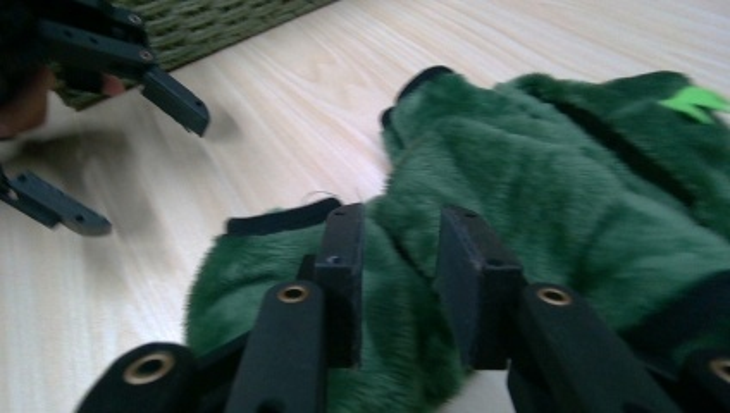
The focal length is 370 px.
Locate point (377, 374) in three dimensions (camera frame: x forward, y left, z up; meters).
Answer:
(0.114, -0.004, -0.051)

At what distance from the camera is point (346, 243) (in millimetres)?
79

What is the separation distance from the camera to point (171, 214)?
21.3cm

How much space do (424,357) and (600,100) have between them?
14.8 cm

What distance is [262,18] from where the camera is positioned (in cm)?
30.5

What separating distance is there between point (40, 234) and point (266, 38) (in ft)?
0.692

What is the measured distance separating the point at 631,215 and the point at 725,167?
2.99 inches

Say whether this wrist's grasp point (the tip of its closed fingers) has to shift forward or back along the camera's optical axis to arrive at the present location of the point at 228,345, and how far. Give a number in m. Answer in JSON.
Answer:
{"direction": "back", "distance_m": 0.047}

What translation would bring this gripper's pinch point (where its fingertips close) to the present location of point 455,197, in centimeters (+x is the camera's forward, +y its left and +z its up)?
(2.9, -2.6, 1.2)

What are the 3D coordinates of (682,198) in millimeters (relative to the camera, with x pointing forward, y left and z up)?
(158, -136, 4)

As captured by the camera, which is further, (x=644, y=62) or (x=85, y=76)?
(x=644, y=62)

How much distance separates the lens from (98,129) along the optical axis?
0.266 metres

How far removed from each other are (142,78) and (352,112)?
122 millimetres

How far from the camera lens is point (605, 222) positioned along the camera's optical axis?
0.124 meters

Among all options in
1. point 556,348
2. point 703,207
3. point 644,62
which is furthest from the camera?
point 644,62

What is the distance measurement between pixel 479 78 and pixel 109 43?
216mm

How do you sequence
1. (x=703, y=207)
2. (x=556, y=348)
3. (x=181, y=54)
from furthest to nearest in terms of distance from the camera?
(x=181, y=54) > (x=703, y=207) > (x=556, y=348)

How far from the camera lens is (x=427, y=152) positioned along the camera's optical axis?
155 mm

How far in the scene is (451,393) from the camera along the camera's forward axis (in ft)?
0.425

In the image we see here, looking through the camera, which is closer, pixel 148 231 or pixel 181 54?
pixel 148 231

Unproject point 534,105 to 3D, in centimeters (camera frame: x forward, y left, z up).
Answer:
(18.2, -8.4, 5.0)

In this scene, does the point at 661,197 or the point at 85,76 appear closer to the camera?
the point at 661,197

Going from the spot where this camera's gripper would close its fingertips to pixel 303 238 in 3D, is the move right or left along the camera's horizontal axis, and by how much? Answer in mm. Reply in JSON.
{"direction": "left", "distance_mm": 28}

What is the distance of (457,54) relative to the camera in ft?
0.865

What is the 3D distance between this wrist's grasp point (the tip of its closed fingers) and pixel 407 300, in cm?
2.5

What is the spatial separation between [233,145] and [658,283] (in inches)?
8.78

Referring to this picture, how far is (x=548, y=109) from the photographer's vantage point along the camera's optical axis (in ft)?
0.588
